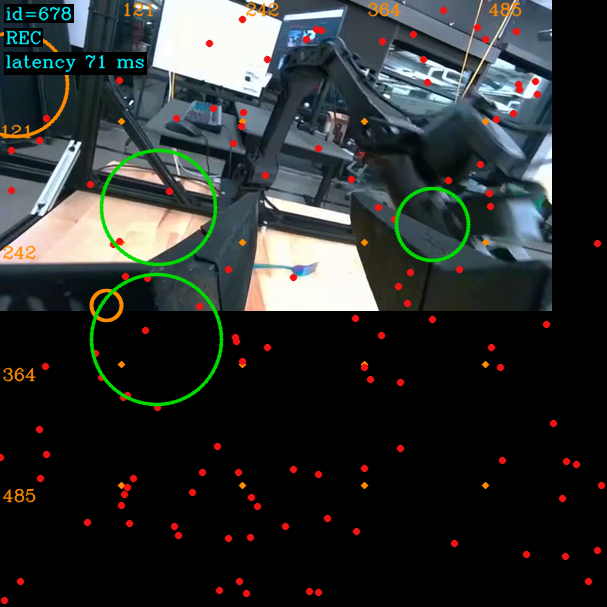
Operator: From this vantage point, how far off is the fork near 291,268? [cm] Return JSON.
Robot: {"result_cm": 57}
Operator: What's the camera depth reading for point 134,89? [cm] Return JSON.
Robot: {"result_cm": 329}
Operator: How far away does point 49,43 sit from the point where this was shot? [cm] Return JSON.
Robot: {"result_cm": 236}
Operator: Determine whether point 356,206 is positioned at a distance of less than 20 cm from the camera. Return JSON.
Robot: {"result": true}
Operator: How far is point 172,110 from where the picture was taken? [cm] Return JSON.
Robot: {"result_cm": 121}
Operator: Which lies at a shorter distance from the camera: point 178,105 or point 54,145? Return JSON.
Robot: {"result": "point 178,105"}
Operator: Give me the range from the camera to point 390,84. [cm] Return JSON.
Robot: {"result_cm": 382}
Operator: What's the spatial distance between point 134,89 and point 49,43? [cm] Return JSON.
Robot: {"result_cm": 97}
